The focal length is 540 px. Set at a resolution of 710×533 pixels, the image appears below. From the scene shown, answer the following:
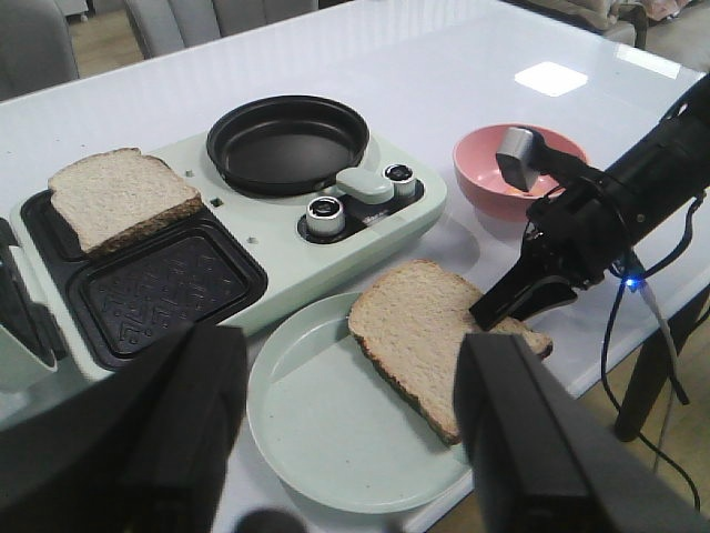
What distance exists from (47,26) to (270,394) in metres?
1.012

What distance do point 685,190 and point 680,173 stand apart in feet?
0.045

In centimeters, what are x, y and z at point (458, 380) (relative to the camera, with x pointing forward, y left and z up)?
(11.2, -2.1, -2.8)

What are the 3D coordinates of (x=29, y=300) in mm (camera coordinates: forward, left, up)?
(391, 232, -42)

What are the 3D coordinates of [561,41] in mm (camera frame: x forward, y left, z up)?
(895, -336, 326)

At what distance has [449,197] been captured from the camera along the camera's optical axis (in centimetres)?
60.8

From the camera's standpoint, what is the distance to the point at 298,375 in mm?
433

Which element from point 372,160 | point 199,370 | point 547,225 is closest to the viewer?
point 199,370

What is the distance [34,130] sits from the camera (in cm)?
72.6

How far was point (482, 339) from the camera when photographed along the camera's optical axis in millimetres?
105

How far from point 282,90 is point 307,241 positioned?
0.401 meters

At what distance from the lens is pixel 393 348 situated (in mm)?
423

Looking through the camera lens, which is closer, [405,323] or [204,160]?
[405,323]

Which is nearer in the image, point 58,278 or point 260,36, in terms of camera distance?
point 58,278

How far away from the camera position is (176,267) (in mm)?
461

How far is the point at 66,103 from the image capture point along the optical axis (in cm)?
77.6

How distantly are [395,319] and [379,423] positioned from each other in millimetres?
82

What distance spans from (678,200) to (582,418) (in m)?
0.369

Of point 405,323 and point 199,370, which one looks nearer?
point 199,370

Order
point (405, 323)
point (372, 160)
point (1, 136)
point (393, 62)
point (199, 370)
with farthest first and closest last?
point (393, 62) > point (1, 136) > point (372, 160) > point (405, 323) > point (199, 370)

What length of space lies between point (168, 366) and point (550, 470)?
0.206 feet

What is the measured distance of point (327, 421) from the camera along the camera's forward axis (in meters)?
0.405

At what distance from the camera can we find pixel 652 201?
38.8cm
